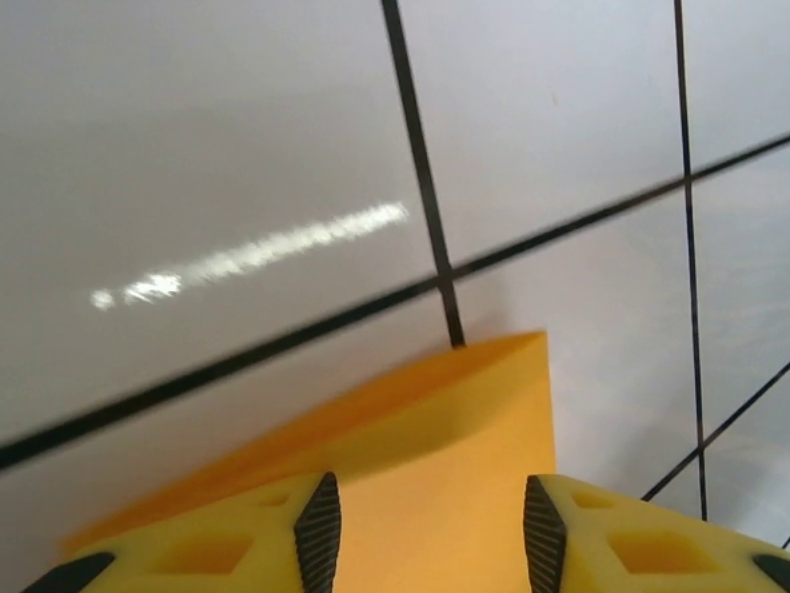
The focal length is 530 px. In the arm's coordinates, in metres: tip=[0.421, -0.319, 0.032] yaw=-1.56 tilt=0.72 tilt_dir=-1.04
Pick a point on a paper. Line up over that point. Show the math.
Paper: pixel (454, 409)
Where the gripper would land: (387, 468)
Error right in the picture: about 0.016 m
Error up in the picture: about 0.009 m
Picture right, in the arm's axes = (cos(yaw), sin(yaw)) = (cos(-1.56), sin(-1.56)) = (0.011, -1.000)
Picture up, in the arm's axes = (-sin(yaw), cos(yaw)) = (1.000, 0.011)
Move = error right * picture right + error up * picture up = 0.016 * (0.011, -1.000) + 0.009 * (1.000, 0.011) = (0.009, -0.016) m
Target = tip + move = (0.421, -0.319) + (0.009, -0.016) = (0.430, -0.335) m
Distance to move = sqrt(0.009^2 + (-0.016)^2) = 0.018 m
Lined up already (within 0.02 m)? 0.018 < 0.02, so yes
